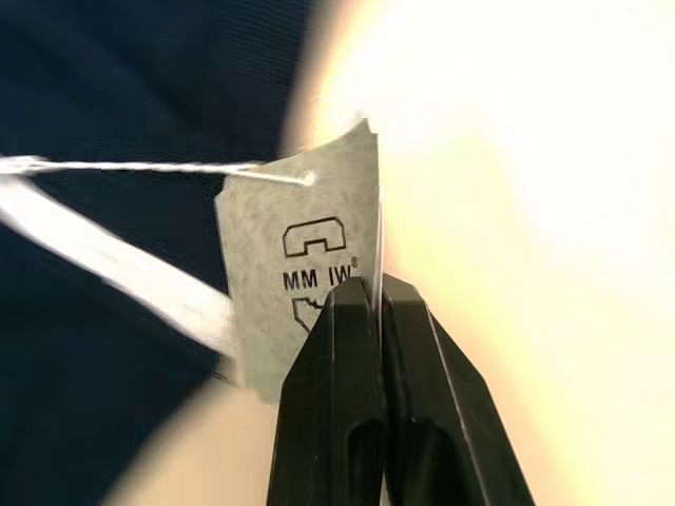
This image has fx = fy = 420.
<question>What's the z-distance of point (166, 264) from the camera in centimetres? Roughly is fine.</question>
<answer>13 cm</answer>
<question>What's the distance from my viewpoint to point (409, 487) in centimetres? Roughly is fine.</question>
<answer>6 cm</answer>
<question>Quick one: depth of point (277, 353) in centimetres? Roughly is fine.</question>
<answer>11 cm</answer>
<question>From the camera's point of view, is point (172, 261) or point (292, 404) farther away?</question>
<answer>point (172, 261)</answer>
